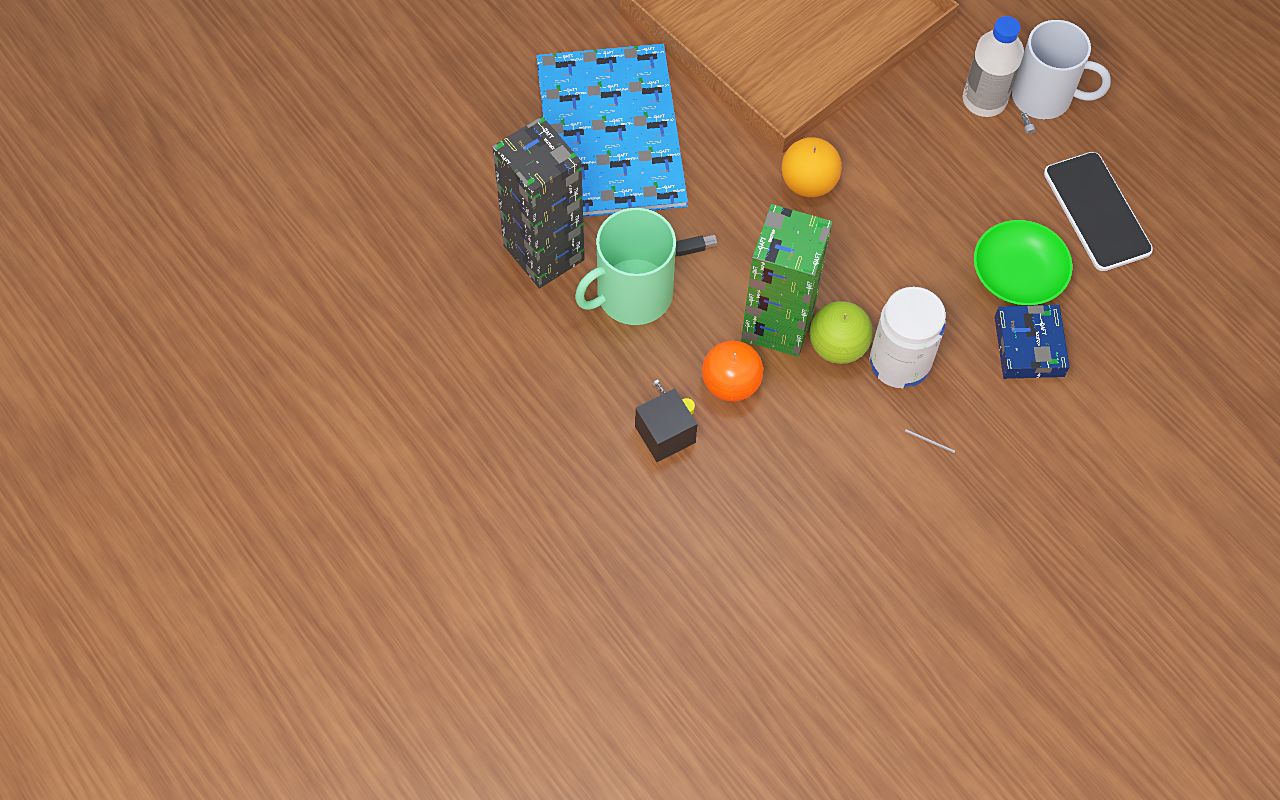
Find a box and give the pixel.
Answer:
(1031, 341)

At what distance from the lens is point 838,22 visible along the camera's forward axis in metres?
2.289

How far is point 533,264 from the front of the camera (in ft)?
6.814

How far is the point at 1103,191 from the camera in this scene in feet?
7.136

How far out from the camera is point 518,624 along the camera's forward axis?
76.16 inches

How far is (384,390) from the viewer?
6.744ft

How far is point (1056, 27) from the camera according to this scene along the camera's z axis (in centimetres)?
218.1

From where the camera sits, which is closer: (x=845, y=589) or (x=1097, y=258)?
(x=845, y=589)

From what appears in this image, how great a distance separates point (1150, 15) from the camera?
230.3 centimetres

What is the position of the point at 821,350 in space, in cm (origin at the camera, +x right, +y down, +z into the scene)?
(20.8, -5.7, 204.1)

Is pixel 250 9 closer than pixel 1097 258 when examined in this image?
No

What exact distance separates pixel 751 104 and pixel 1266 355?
0.688 meters

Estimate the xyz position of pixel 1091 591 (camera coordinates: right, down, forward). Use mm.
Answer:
(495, 210, 1958)

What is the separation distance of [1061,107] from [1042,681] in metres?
0.736

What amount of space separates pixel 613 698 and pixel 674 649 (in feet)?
0.279

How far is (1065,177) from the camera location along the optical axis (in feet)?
7.163

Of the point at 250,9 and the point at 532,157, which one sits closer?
the point at 532,157

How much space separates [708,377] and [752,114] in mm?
380

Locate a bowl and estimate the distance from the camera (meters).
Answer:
(1023,262), 2.135 meters
